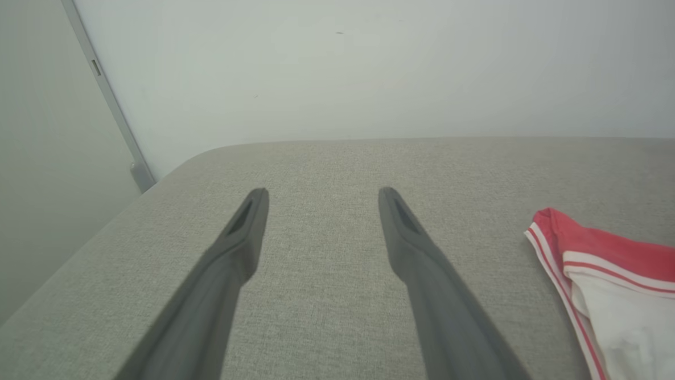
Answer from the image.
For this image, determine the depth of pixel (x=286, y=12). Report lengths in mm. Somewhere near 540mm.
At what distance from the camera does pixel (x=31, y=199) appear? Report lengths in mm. 552mm or so.
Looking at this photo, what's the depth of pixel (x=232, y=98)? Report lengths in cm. Somewhere near 67cm.
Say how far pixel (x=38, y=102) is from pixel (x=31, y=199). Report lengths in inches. Approximately 8in.
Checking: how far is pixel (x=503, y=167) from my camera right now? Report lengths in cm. 35cm, roughly.
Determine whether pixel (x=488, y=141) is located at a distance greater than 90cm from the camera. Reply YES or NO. NO
